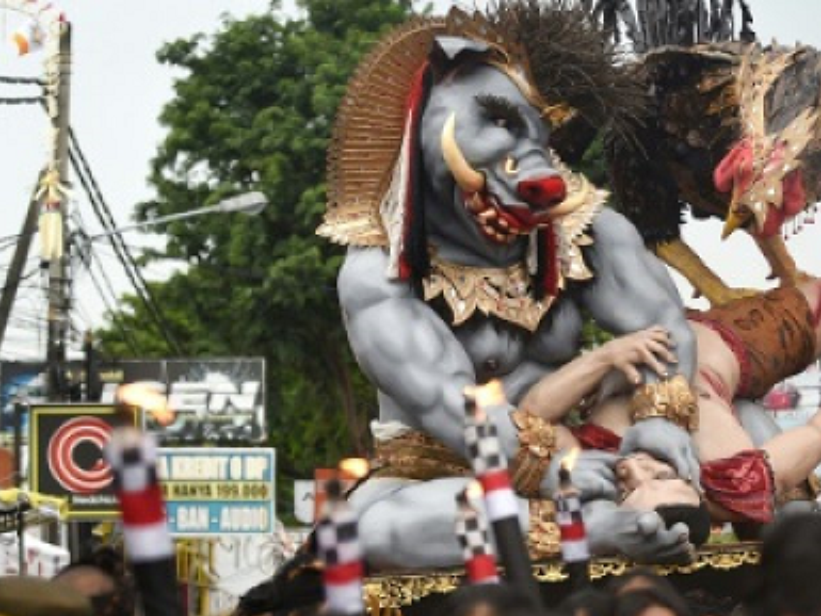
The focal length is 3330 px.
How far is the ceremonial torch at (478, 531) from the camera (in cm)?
919.9
